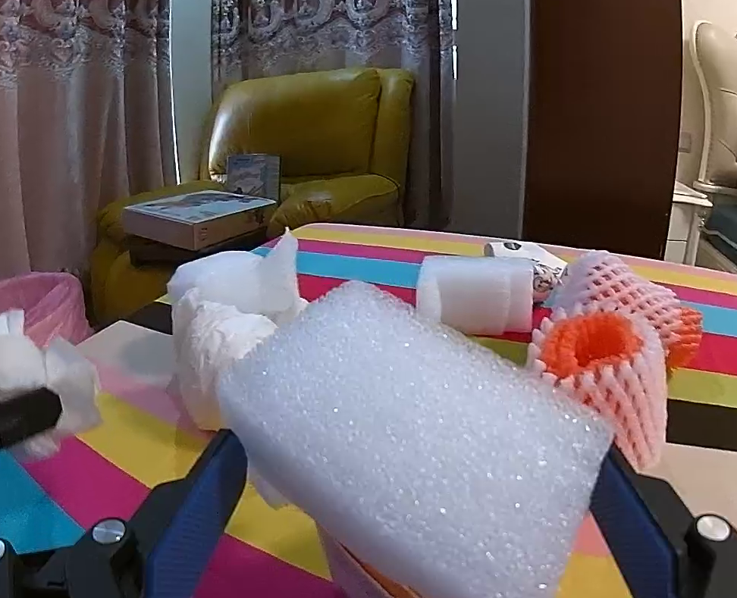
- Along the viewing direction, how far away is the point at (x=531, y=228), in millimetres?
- 786 millimetres
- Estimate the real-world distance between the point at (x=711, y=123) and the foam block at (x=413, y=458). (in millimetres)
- 2070 millimetres
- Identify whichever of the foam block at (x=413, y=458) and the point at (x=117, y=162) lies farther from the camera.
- the point at (x=117, y=162)
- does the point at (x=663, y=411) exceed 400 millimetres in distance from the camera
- no
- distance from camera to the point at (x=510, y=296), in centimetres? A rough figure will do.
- 32 centimetres
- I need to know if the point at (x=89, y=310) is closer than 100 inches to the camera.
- yes
